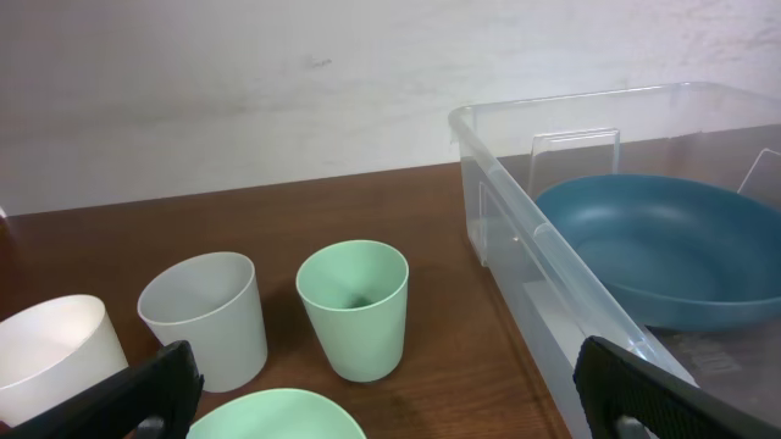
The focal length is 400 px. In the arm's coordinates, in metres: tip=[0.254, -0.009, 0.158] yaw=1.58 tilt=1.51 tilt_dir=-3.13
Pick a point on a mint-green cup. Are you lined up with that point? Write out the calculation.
Mint-green cup: at (354, 274)
Spot straight below the gripper: below the image
Gap right in the image ≈ -0.039 m
Gap up in the image ≈ 0.186 m
Image right, in the arm's axes = (cos(yaw), sin(yaw)) = (cos(1.58), sin(1.58)) = (-0.009, 1.000)
Image up, in the arm's axes = (-sin(yaw), cos(yaw)) = (-1.000, -0.009)
Move = gap right * image right + gap up * image up = -0.039 * (-0.009, 1.000) + 0.186 * (-1.000, -0.009) = (-0.186, -0.041) m
New position = tip + move = (0.254, -0.009) + (-0.186, -0.041) = (0.068, -0.050) m
Length of the move = sqrt((-0.186)^2 + (-0.041)^2) = 0.190 m
Lined up (within 0.02 m)? 0.190 >= 0.02, so no
